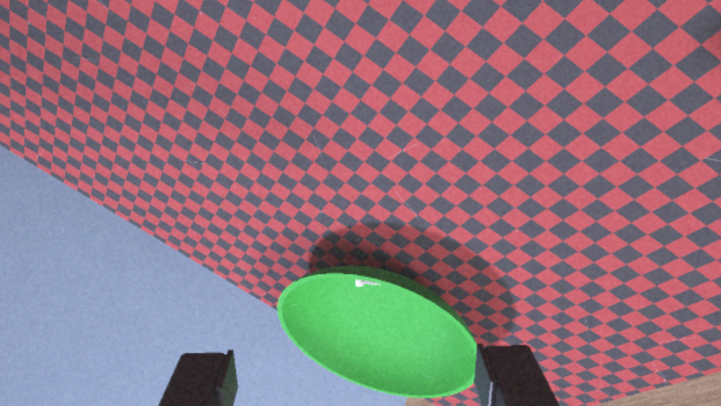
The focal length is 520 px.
> Pixel column 254, row 91: how far above or below the gripper axis, as the wrist camera sees it?
(A) 5.8 cm down
(B) 5.8 cm up
B
> Is pixel column 45, row 251 leftward or rightward of the gripper?
(A) right
(B) left
B
> Should the TCP slide left or right to align with the bowl at column 379, row 331?
(A) left
(B) right
B
> What's the z-distance of the bowl at column 379, row 331 from the camera?
(A) 19.4 cm
(B) 32.7 cm
(C) 11.5 cm
B
